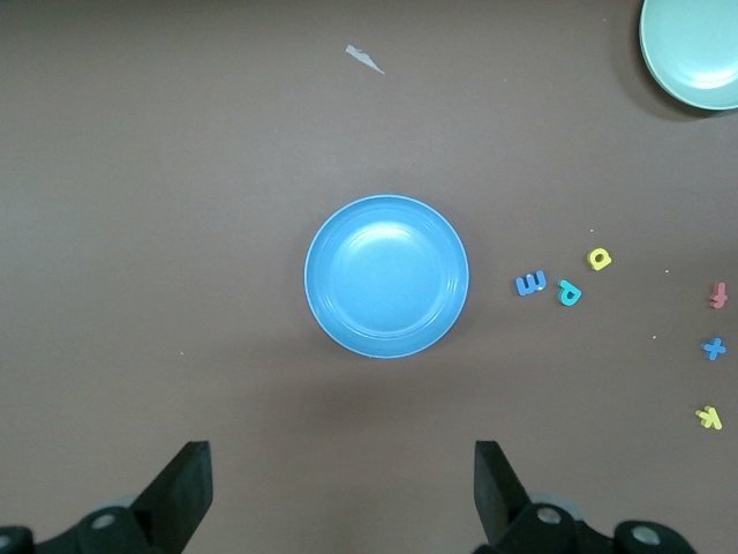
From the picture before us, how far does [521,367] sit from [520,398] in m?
0.042

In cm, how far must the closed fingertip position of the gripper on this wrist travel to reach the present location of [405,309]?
39.9

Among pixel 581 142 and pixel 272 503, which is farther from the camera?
pixel 272 503

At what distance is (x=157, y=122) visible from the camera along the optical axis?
539 millimetres

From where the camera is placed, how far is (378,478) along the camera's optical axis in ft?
1.934

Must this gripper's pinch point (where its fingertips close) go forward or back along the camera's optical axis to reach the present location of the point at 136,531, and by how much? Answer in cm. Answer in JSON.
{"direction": "back", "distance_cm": 6.4}

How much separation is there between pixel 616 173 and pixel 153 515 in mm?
603

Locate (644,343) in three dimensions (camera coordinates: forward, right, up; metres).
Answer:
(0.578, 0.354, -0.080)

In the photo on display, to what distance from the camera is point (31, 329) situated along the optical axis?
56.2 cm

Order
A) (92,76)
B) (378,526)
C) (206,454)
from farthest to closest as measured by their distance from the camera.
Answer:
(378,526), (92,76), (206,454)

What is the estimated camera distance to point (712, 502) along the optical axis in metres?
0.602

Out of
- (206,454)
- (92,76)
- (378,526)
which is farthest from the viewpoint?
(378,526)

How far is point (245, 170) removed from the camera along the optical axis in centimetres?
54.7

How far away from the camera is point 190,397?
0.574 meters

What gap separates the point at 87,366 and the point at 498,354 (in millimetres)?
529

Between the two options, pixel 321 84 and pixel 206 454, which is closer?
pixel 206 454

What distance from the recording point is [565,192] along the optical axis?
21.90 inches

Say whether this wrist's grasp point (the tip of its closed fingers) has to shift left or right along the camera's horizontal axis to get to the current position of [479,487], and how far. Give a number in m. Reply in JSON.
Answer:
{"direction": "right", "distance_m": 0.045}

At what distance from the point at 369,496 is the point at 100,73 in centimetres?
62.9

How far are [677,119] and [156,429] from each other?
2.524 feet

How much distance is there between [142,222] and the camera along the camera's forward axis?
0.551 meters

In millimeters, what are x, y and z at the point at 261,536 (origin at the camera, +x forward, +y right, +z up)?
(595, -149, -341)

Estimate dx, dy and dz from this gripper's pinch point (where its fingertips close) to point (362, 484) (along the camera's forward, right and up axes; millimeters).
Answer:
(426, -3, -205)

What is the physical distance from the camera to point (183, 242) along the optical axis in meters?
0.554

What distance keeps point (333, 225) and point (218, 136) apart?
0.178 meters

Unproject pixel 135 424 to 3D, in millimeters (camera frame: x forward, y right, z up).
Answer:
(577, -308, -185)

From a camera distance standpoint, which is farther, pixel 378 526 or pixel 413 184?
pixel 378 526
